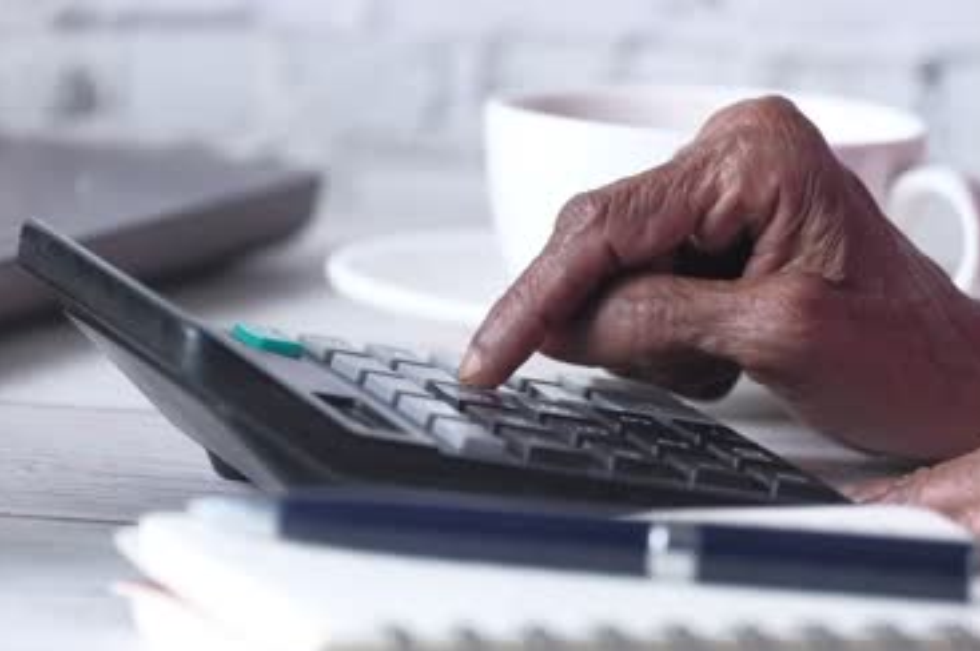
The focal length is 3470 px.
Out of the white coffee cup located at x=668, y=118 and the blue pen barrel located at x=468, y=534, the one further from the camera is the white coffee cup.
